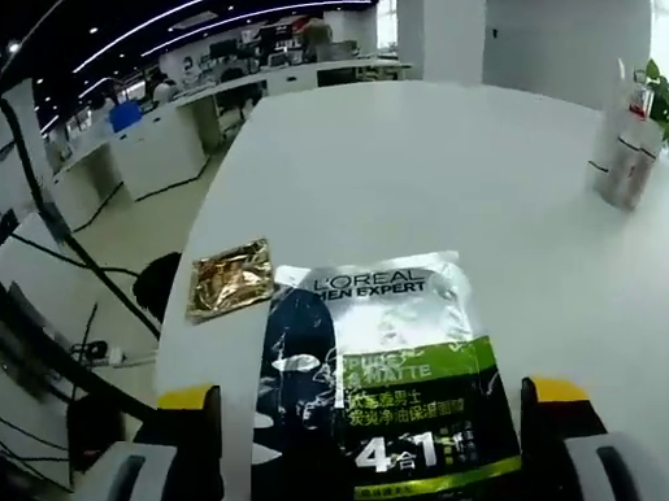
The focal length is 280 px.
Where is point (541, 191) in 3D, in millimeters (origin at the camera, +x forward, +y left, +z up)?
(224, -215, 66)

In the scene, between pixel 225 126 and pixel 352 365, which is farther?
pixel 225 126

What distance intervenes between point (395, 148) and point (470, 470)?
33.2cm

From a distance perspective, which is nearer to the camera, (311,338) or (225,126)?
(311,338)

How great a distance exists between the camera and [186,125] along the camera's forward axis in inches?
78.22

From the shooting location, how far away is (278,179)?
29.3 cm

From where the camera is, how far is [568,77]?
1.485 m

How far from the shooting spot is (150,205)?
2.072m

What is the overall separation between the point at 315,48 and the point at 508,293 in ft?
11.616

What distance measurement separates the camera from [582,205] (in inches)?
7.89

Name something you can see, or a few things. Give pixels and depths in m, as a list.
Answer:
- round white table [511, 192]: 0.226 m
- small gold foil sachet [230, 281]: 0.186 m

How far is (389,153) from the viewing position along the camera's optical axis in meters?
0.312

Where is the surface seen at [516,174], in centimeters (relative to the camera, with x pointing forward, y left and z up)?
(25.4, -20.4, 9.0)

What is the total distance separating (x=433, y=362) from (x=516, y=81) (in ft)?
11.368

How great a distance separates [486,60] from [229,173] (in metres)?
3.695

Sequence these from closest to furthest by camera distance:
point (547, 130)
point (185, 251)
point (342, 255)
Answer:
point (342, 255) < point (185, 251) < point (547, 130)

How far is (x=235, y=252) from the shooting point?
0.209 meters

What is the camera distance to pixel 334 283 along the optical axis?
16.8cm
